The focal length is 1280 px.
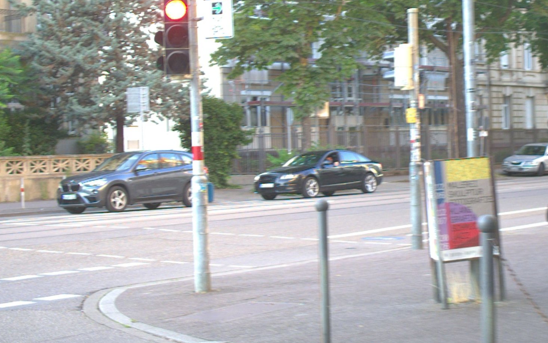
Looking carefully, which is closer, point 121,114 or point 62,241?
point 62,241

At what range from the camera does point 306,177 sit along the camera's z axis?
124 feet

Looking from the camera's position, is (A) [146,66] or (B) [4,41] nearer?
(B) [4,41]

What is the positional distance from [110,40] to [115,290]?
28817mm

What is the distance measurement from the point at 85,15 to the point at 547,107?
43449 millimetres

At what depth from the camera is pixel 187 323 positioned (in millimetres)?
11288

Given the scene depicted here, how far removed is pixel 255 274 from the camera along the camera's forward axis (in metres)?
15.8

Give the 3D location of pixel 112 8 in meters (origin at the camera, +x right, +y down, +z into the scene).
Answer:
(-5.30, -5.33, 41.94)

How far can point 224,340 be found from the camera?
33.1ft

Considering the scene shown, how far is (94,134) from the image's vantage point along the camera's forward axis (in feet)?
163

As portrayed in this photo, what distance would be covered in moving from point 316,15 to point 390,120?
70.6ft

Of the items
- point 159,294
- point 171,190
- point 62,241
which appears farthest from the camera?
point 171,190

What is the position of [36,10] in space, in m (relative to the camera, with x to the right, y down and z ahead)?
(-8.02, -5.41, 43.18)

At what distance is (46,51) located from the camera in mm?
41552

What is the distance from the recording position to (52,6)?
43.5 m

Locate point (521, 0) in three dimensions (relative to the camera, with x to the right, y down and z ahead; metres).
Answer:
(10.61, -7.28, 54.62)

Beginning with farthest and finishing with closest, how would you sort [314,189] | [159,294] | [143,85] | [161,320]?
1. [143,85]
2. [314,189]
3. [159,294]
4. [161,320]

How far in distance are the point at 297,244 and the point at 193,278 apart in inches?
204

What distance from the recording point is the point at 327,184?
38.1 m

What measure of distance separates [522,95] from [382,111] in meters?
14.5

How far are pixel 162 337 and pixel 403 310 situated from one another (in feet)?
7.29

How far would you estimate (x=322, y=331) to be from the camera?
10054 millimetres
